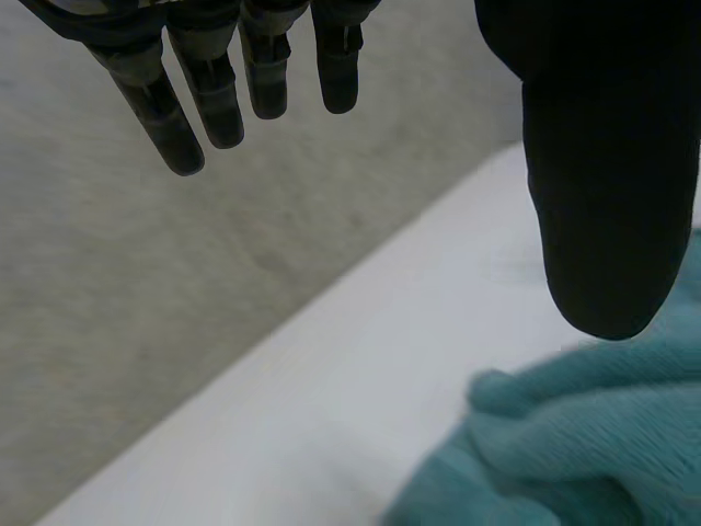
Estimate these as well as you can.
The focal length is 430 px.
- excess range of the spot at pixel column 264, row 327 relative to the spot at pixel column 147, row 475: 170 millimeters.
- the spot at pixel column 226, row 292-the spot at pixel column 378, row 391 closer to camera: The spot at pixel column 378, row 391.
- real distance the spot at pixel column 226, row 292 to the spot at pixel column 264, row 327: 89 millimeters.
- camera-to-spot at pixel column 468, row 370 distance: 491 millimeters.
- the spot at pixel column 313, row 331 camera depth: 679 millimeters.
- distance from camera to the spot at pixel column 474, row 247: 693 millimeters.
